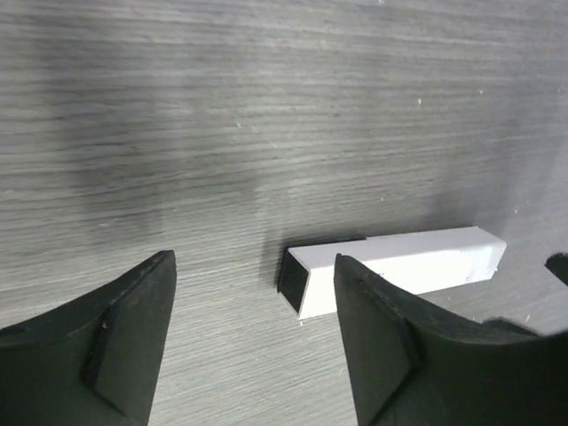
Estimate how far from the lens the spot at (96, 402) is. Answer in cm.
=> Around 8 centimetres.
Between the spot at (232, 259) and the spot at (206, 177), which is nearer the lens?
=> The spot at (206, 177).
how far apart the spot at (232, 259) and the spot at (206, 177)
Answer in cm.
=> Around 5 centimetres.
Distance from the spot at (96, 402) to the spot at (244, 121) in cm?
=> Around 11 centimetres.
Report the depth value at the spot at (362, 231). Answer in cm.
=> Around 22 centimetres.
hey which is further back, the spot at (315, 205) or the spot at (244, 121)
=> The spot at (315, 205).
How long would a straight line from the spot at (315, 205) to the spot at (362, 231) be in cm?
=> Around 4 centimetres.
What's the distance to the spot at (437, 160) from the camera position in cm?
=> Around 22 centimetres.
